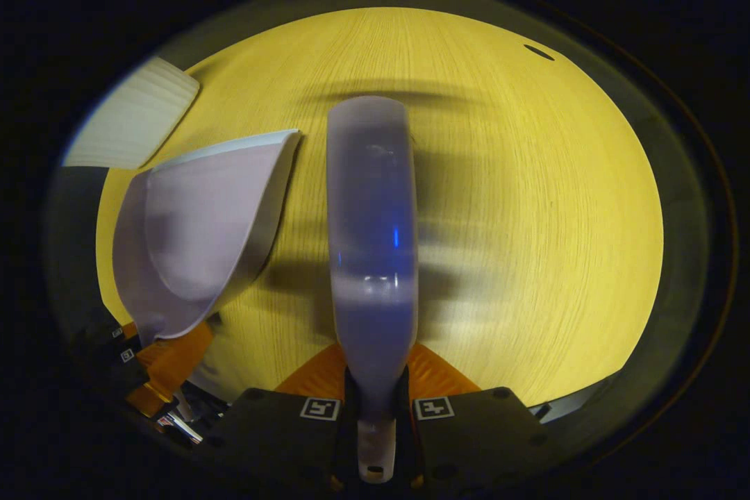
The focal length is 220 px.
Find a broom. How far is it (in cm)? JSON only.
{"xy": [372, 228], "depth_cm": 8.1}
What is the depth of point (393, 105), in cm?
7.6
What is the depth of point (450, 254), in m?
0.13
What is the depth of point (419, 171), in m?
0.12
